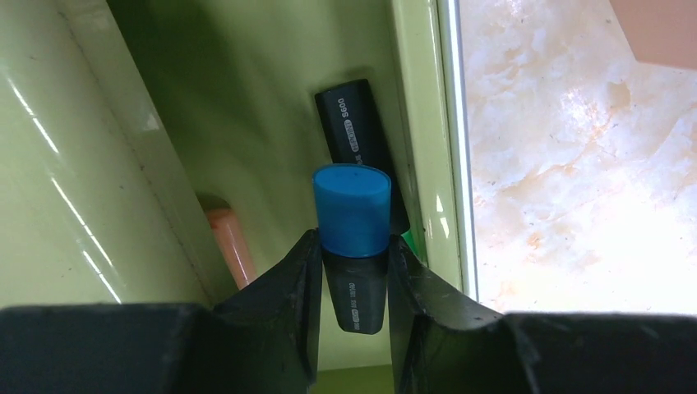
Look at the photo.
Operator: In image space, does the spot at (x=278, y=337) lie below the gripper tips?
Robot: Yes.
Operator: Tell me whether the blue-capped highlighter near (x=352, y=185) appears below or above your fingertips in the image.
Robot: Above.
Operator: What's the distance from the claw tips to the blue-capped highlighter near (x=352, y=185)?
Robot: 41 mm.
